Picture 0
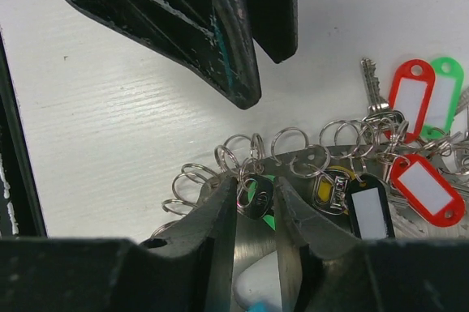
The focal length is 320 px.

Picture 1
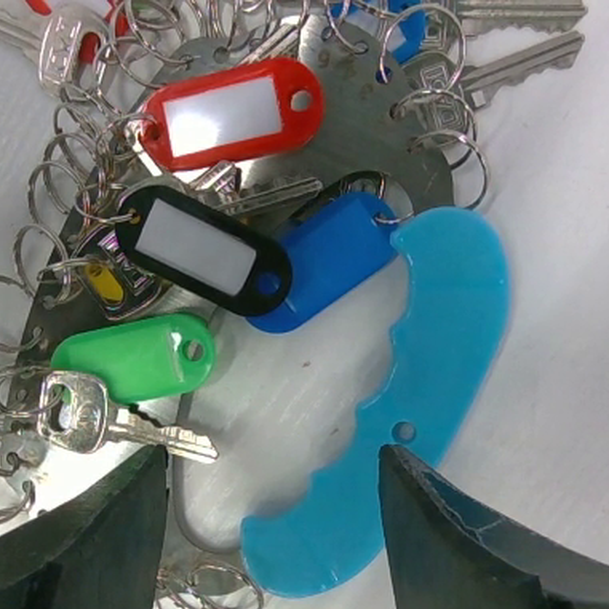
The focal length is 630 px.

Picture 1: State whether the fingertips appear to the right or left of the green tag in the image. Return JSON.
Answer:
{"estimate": "right"}
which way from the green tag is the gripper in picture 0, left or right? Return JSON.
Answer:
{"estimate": "left"}
